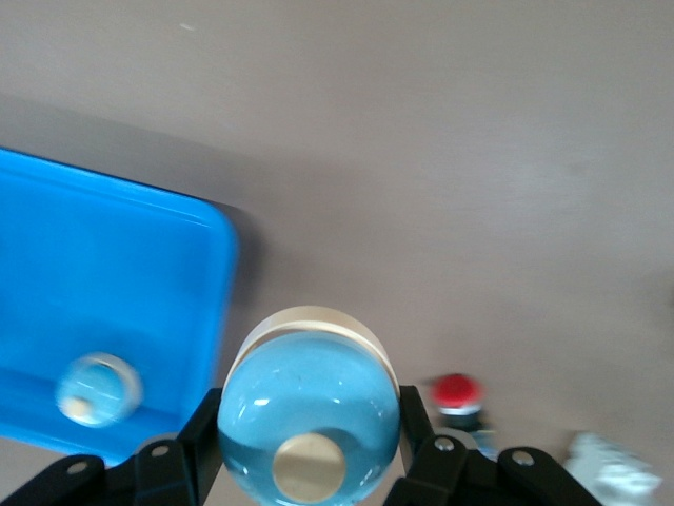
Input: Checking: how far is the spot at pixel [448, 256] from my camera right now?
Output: I'd say 33.7 cm.
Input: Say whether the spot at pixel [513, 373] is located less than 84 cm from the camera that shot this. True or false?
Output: true
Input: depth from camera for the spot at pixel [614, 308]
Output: Roughly 33.4 cm from the viewpoint.
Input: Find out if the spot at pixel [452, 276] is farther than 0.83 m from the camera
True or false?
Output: false
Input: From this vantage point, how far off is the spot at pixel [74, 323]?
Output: Approximately 37.7 cm.
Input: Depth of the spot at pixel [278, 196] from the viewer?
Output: Around 33.9 cm.
